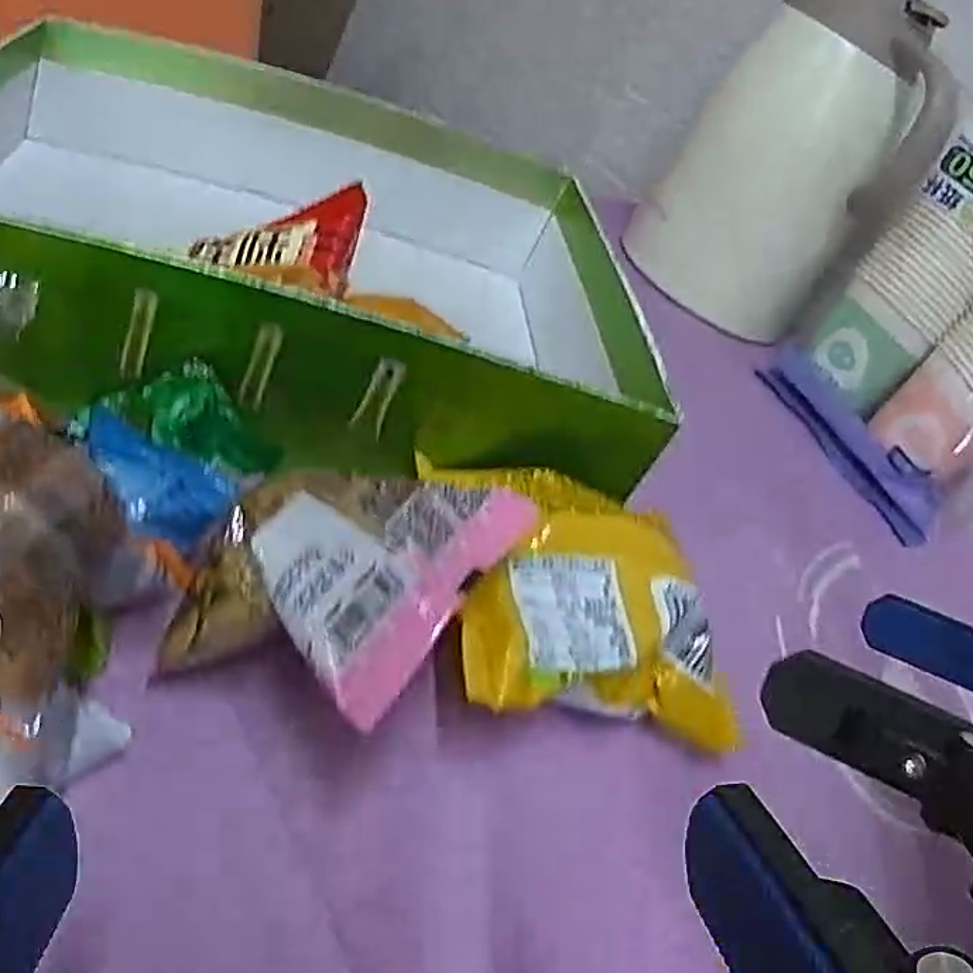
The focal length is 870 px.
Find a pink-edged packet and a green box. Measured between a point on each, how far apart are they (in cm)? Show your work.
Pink-edged packet: pixel (365, 607), depth: about 18.6 cm
Green box: pixel (75, 154), depth: about 38.6 cm
Offset in the image plane: about 26.2 cm
Depth offset = 38.6 - 18.6 = 20.0 cm
Total distance = sqrt(offset in the image plane^2 + depth offset^2) = sqrt(26.2^2 + 20.0^2) = 33.0 cm
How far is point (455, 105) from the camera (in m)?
0.840
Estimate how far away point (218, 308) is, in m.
0.233
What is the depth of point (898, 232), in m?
0.418
